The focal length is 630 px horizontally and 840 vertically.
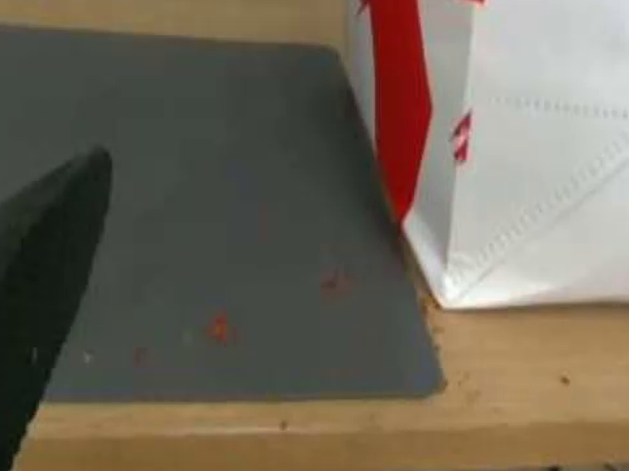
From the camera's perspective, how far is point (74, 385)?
282 millimetres

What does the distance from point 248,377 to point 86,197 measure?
0.636ft

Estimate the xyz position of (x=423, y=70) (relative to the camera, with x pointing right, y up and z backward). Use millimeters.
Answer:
(56, 63, -318)

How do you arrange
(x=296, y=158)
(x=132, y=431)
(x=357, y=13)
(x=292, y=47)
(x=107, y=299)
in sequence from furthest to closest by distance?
(x=292, y=47) → (x=296, y=158) → (x=357, y=13) → (x=107, y=299) → (x=132, y=431)

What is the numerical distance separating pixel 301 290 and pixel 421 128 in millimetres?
91

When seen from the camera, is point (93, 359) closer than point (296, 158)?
Yes

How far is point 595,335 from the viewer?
0.333 metres

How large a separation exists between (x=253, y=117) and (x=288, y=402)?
0.810ft

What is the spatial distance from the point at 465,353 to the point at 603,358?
7.1cm

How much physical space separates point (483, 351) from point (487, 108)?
9.2cm

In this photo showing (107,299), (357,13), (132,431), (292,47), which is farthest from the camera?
(292,47)

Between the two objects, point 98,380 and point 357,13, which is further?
point 357,13

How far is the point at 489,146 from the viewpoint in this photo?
307mm

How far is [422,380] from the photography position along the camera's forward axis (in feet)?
0.989

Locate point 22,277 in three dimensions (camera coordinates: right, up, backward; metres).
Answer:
(-0.041, -0.004, -0.089)

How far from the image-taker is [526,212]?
318 mm

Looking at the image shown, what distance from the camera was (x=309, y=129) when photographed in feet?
1.609

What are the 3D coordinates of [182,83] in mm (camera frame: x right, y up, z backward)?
(-111, 97, -531)

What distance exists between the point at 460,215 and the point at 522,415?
78 millimetres

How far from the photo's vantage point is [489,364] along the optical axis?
314mm

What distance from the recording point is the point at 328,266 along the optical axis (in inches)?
14.29

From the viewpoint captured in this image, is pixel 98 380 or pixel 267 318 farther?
pixel 267 318

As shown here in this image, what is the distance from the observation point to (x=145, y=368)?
11.53 inches
